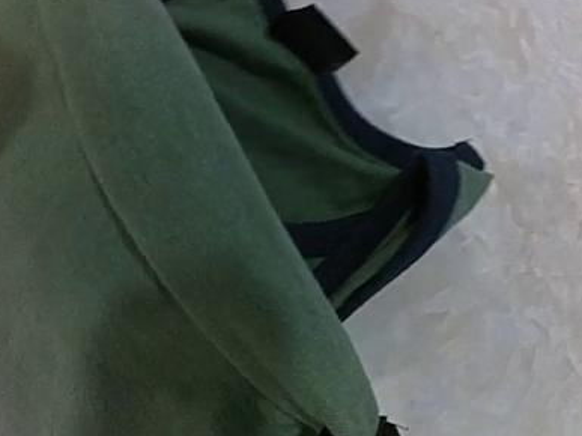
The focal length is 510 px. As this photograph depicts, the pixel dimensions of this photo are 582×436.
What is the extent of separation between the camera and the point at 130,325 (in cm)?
17.7

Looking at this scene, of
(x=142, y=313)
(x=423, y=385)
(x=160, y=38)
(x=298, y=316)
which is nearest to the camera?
(x=298, y=316)

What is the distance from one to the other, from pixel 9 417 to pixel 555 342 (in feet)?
0.909

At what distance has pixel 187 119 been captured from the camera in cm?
13.4

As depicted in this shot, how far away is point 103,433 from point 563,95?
30.5 centimetres

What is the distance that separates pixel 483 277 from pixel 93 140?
0.200 metres

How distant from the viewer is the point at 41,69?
19.0cm

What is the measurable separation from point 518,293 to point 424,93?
12.0 cm

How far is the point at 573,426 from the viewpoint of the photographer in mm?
248

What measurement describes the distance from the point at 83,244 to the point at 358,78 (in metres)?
0.161

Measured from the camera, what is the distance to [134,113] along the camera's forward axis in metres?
0.139

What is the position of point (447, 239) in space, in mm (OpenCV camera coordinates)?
(80, 12, 254)

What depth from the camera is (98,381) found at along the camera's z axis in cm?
17.7

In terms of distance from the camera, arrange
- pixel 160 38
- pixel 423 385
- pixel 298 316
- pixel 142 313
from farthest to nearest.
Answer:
pixel 423 385, pixel 142 313, pixel 160 38, pixel 298 316

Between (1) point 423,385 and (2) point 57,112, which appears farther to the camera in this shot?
(1) point 423,385

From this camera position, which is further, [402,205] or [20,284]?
[402,205]

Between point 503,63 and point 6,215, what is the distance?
275mm

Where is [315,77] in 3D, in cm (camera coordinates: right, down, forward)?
(1.2, -7.1, 25.3)

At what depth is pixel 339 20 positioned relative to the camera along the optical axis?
266mm

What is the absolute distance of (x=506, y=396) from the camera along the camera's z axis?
245 mm

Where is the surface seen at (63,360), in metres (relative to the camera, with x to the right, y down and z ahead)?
(-0.089, 0.056, 0.183)

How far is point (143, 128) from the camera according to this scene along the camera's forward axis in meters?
0.138

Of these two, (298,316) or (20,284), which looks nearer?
(298,316)
